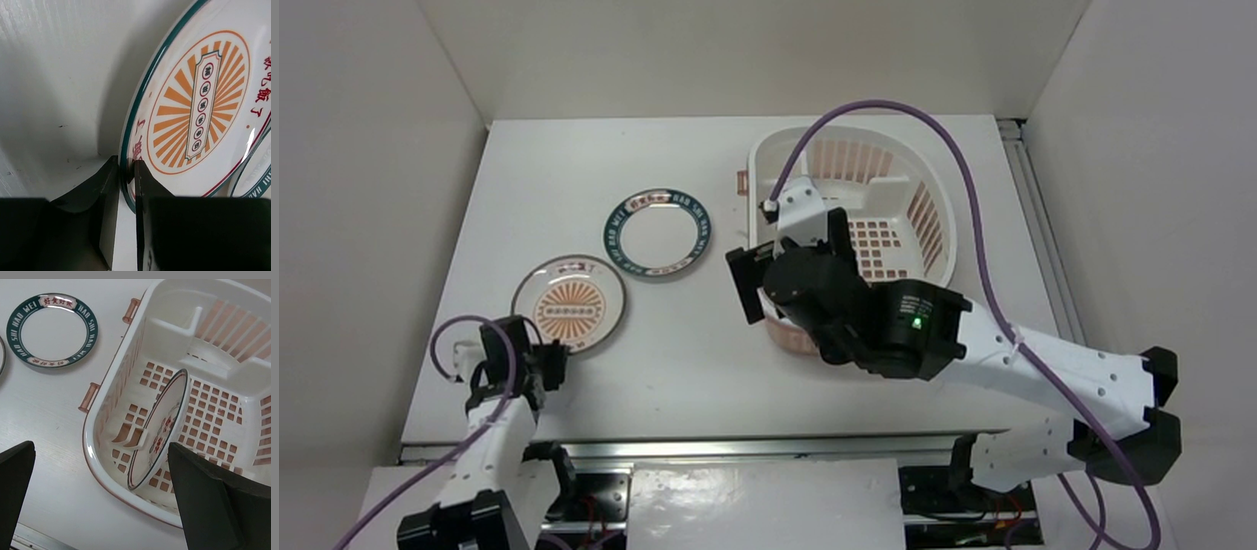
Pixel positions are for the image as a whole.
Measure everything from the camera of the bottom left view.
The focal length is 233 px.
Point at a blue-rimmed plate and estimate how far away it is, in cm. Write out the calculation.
Location: (52, 333)
Edges: (6, 330), (97, 330)
Apparent span = 97 - 6 = 91 px
True span ≈ 19.9 cm
Depth = focal length × true span / apparent span = 233 × 19.9 / 91 = 51.0 cm
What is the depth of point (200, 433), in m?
0.469
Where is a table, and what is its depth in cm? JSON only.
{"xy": [33, 425], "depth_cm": 46.3}
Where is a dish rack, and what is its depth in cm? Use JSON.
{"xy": [110, 390], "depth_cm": 33.1}
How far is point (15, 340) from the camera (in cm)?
50.2
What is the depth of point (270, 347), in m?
0.430
